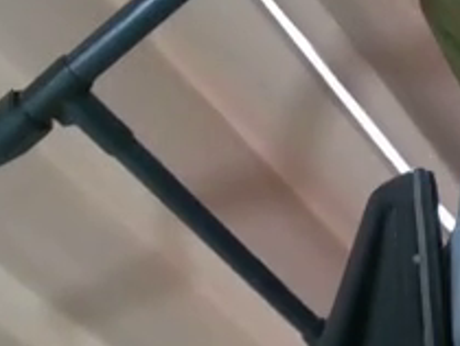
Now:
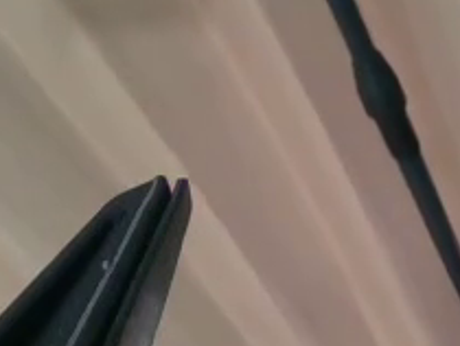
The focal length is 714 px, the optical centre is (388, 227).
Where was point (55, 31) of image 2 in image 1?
[63, 331]
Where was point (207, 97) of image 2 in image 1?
out of view
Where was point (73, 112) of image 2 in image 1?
out of view
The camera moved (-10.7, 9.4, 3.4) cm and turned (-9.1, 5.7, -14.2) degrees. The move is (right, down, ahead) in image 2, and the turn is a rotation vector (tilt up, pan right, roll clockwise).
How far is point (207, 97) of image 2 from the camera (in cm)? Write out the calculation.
Same point in image 1: out of view, so can't triangulate
Depth: about 82.0 cm
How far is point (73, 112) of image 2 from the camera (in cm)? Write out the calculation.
Same point in image 1: out of view, so can't triangulate
Depth: about 80.3 cm
